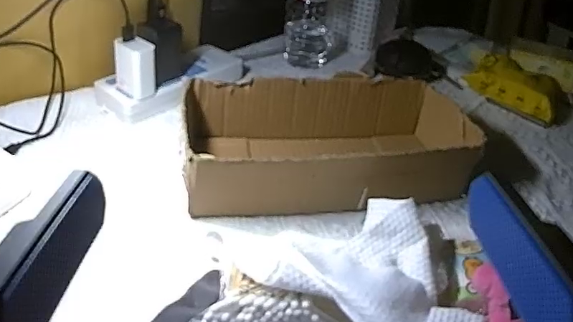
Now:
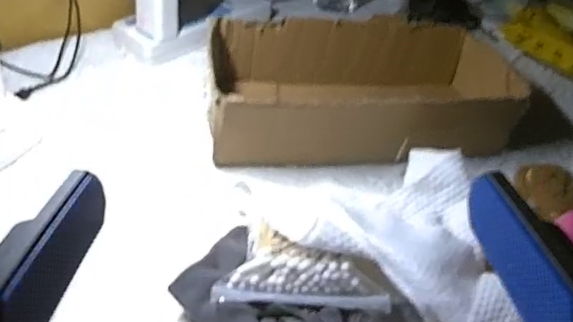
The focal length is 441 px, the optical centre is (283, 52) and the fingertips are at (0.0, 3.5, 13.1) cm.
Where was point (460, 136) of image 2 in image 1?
[416, 184]
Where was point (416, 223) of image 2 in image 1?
[371, 265]
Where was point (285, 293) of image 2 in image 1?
out of view
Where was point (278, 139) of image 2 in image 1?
[247, 192]
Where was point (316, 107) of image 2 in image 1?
[281, 162]
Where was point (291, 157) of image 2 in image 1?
[260, 208]
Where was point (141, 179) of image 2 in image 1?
[123, 229]
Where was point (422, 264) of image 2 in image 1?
[374, 301]
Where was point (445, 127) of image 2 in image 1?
[404, 175]
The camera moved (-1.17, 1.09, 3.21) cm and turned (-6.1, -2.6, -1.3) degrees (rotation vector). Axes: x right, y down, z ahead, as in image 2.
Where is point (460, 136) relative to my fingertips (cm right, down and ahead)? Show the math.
Same point in image 1: (416, 184)
Lens distortion: too large to triangulate
Estimated depth ≈ 33.4 cm
Right of the camera ≈ 14.4 cm
Down from the camera ≈ 6.8 cm
Offset = (right, down, depth) − fingertips = (14.4, 6.8, 33.4) − (0.0, 3.5, 13.1) = (14.4, 3.3, 20.3) cm
Between the fingers? no
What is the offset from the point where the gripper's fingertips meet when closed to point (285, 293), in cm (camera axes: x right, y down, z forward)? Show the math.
Same point in image 1: out of view, so can't triangulate
Estimated depth ≈ 19.4 cm
Right of the camera ≈ 0.1 cm
Down from the camera ≈ 11.9 cm
Offset = (right, down, depth) − fingertips = (0.1, 11.9, 19.4) − (0.0, 3.5, 13.1) = (0.1, 8.4, 6.3) cm
Between the fingers? no
